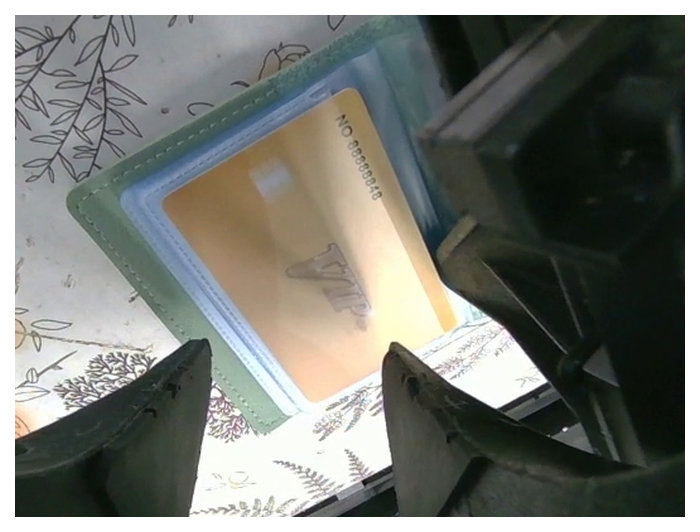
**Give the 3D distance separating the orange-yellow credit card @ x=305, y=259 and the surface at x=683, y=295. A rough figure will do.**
11cm

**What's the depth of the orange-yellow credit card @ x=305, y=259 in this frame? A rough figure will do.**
14cm

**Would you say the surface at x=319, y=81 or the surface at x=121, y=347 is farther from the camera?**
the surface at x=121, y=347

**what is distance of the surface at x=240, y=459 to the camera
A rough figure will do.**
20cm

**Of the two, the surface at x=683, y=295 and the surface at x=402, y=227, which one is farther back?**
the surface at x=402, y=227

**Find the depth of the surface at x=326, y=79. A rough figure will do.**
13cm

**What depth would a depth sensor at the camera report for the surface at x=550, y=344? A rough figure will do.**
13cm

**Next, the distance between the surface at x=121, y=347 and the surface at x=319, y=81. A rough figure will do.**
10cm

